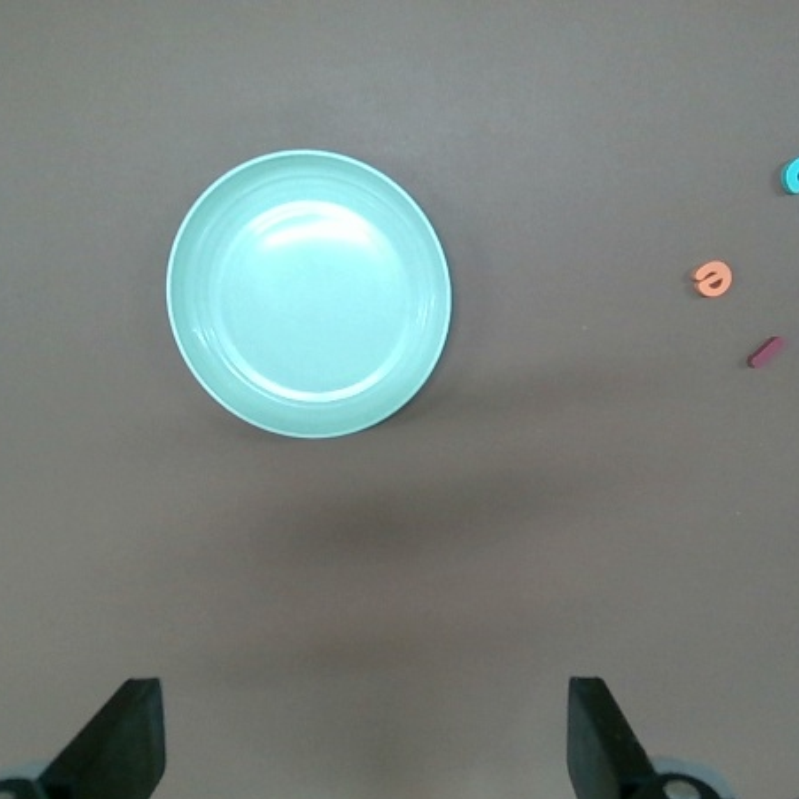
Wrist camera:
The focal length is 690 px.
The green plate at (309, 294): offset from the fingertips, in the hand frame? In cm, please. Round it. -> Left 6 cm, up 13 cm and forward 34 cm.
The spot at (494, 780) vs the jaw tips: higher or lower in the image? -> Lower.
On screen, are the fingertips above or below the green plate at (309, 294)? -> Below.
